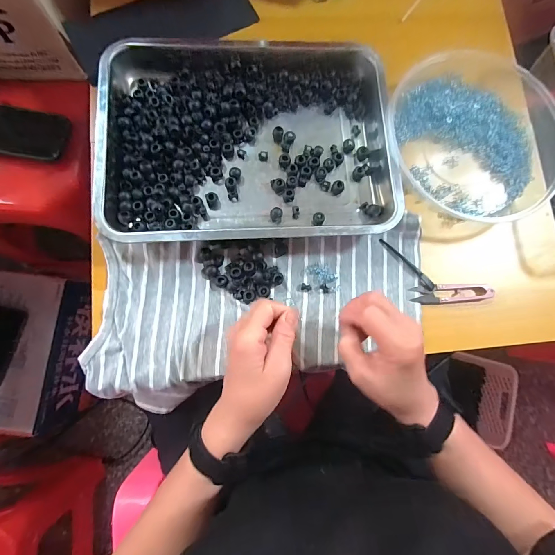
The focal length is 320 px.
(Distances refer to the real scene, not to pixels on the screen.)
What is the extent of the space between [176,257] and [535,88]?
515mm

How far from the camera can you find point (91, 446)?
833 mm

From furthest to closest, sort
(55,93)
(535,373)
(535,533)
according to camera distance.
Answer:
(535,373) → (55,93) → (535,533)

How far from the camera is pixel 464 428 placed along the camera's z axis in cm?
31.9

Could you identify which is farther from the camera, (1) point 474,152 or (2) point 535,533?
(1) point 474,152

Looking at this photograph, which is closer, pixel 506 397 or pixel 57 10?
pixel 57 10

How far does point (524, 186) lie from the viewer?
1.387 ft

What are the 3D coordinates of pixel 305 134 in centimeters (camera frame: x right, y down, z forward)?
(3.7, -18.7, 41.8)

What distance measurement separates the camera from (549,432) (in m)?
0.926

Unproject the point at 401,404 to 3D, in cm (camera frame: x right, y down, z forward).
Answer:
(11.4, 11.7, 29.6)

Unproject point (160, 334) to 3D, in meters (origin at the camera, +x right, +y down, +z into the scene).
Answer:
(-0.136, 0.066, 0.371)

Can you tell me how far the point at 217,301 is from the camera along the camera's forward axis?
381 millimetres

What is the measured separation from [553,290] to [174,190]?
50.2 cm

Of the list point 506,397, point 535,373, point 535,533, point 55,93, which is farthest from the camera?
point 535,373

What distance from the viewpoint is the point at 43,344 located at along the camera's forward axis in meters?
0.689

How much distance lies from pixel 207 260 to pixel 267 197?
0.357ft

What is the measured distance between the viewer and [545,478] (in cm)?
90.6

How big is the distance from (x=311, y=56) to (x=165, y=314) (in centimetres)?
38.5

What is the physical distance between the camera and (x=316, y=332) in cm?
38.4

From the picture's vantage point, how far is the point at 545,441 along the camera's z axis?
92.0cm

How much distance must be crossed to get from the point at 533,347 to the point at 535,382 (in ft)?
0.544

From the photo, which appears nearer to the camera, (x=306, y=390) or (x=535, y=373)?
(x=306, y=390)

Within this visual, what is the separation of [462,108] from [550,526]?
47.2cm
